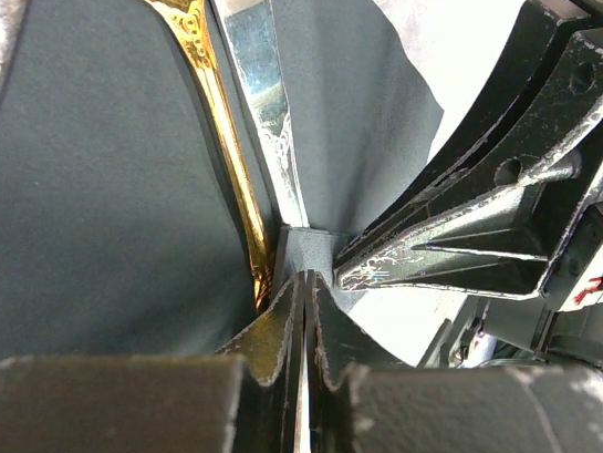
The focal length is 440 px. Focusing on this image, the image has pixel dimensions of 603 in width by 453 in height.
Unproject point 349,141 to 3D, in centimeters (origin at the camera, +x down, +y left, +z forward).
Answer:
(-3.3, -1.8, 16.8)

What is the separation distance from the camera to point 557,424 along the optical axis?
0.100ft

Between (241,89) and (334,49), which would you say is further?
(334,49)

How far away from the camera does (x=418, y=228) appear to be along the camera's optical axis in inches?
6.20

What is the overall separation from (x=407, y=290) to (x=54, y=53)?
241 millimetres

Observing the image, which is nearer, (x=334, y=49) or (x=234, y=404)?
(x=234, y=404)

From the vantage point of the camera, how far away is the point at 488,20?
0.835 feet

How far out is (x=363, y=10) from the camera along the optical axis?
0.150m

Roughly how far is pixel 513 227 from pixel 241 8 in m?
0.126

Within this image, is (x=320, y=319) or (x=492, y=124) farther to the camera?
(x=492, y=124)

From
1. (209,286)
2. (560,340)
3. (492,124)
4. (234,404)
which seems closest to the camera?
(234,404)

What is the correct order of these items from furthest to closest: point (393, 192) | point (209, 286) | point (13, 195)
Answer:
point (393, 192) > point (209, 286) > point (13, 195)

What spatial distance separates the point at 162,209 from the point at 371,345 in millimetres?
59

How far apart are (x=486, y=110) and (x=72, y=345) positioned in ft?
0.481

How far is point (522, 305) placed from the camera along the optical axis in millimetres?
428

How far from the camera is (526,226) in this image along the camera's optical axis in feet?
0.545

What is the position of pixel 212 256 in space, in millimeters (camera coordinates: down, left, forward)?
(9, 25, 125)

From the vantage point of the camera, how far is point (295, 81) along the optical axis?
0.436ft

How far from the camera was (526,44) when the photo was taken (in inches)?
5.42

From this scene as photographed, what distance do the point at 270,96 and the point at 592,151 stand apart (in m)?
0.097

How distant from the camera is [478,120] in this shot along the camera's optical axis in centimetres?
15.5

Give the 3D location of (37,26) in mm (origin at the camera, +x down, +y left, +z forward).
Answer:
(-34, 45, 74)

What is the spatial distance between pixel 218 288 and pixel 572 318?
38.8 cm
